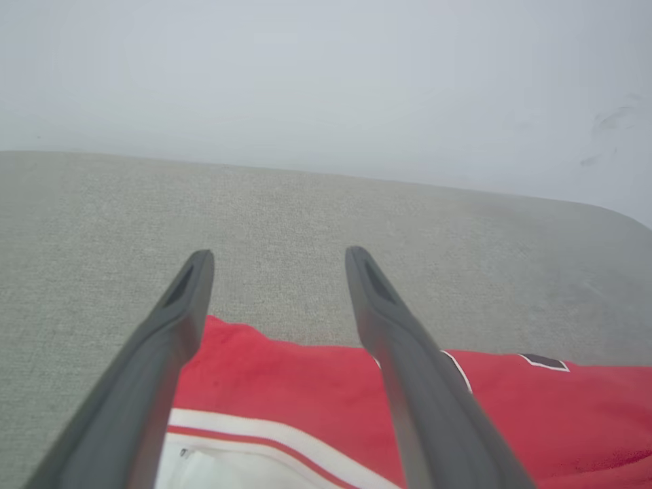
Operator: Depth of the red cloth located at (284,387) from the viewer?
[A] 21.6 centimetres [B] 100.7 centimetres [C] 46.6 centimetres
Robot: [A] 21.6 centimetres
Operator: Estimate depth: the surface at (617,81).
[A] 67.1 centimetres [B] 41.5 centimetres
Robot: [A] 67.1 centimetres
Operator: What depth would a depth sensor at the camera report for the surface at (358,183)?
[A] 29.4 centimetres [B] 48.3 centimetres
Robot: [B] 48.3 centimetres
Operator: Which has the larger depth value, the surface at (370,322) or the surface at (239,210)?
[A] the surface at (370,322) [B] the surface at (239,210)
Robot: [B] the surface at (239,210)
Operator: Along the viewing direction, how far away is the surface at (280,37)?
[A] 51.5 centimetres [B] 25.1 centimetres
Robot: [A] 51.5 centimetres
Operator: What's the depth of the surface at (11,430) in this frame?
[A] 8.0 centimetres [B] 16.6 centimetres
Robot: [B] 16.6 centimetres
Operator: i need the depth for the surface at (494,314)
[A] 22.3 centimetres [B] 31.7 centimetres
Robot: [B] 31.7 centimetres
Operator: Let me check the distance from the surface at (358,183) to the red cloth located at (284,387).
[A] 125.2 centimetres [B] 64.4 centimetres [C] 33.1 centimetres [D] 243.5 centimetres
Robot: [C] 33.1 centimetres
